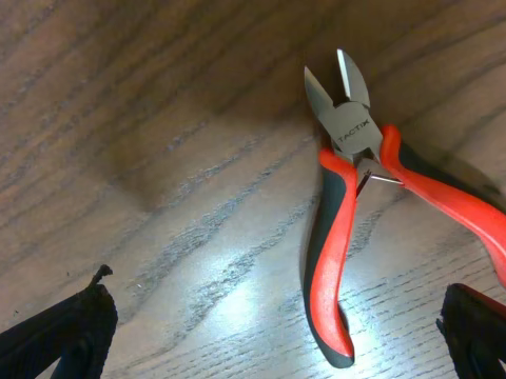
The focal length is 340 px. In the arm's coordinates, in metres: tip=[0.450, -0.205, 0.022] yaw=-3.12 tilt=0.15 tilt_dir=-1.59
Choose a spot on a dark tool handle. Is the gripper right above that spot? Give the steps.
Dark tool handle: pixel (441, 190)
Going straight down, the gripper lands at: (274, 259)
Offset right in the picture ≈ 0.050 m
Offset up in the picture ≈ 0.031 m
Picture right, in the arm's axes = (cos(yaw), sin(yaw)) = (cos(-3.12), sin(-3.12)) = (-1.000, -0.022)
Picture up, in the arm's axes = (-sin(yaw), cos(yaw)) = (0.022, -1.000)
Move = offset right × picture right + offset up × picture up = 0.050 × (-1.000, -0.022) + 0.031 × (0.022, -1.000) = (-0.049, -0.032) m
Target = tip + move = (0.450, -0.205) + (-0.049, -0.032) = (0.401, -0.237) m
Length of the move = √((-0.049)² + (-0.032)²) = 0.059 m
Lined up (within 0.02 m)? 0.059 ≥ 0.02, so no
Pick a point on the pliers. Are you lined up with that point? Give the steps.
Pliers: pixel (358, 138)
Going straight down, the gripper lands at: (274, 259)
Offset right in the picture ≈ 0.025 m
Offset up in the picture ≈ 0.045 m
Picture right, in the arm's axes = (cos(yaw), sin(yaw)) = (cos(-3.12), sin(-3.12)) = (-1.000, -0.022)
Picture up, in the arm's axes = (-sin(yaw), cos(yaw)) = (0.022, -1.000)
Move = offset right × picture right + offset up × picture up = 0.025 × (-1.000, -0.022) + 0.045 × (0.022, -1.000) = (-0.024, -0.046) m
Target = tip + move = (0.450, -0.205) + (-0.024, -0.046) = (0.426, -0.251) m
Length of the move = √((-0.024)² + (-0.046)²) = 0.052 m
Lined up (within 0.02 m)? 0.052 ≥ 0.02, so no
